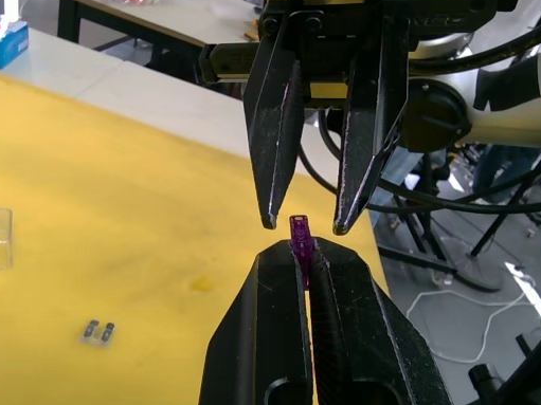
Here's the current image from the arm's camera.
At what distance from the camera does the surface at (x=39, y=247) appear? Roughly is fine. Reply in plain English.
The distance from the camera to the surface at (x=39, y=247) is 12 in.

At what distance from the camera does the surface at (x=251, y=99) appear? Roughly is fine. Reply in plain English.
The distance from the camera to the surface at (x=251, y=99) is 5 in.

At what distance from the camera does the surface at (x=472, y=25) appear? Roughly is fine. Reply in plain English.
The distance from the camera to the surface at (x=472, y=25) is 6 in.

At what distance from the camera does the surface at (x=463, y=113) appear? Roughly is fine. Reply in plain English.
The distance from the camera to the surface at (x=463, y=113) is 11 in.

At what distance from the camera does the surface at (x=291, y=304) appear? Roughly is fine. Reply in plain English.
The distance from the camera to the surface at (x=291, y=304) is 3 in.

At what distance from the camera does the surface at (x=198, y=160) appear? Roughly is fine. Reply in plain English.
The distance from the camera to the surface at (x=198, y=160) is 19 in.

